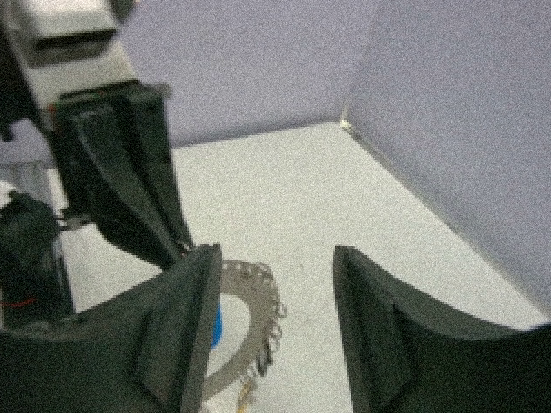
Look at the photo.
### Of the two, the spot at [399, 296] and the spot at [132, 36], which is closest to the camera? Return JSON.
{"result": "spot at [399, 296]"}

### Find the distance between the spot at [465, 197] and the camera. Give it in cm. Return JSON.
{"result_cm": 78.8}

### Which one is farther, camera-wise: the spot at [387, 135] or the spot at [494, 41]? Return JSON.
{"result": "spot at [387, 135]"}

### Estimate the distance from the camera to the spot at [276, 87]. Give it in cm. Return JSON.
{"result_cm": 88.0}

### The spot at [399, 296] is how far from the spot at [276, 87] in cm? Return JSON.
{"result_cm": 84.6}

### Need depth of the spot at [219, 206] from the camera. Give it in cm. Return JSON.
{"result_cm": 71.6}

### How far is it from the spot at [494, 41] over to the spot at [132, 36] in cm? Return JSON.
{"result_cm": 63.8}

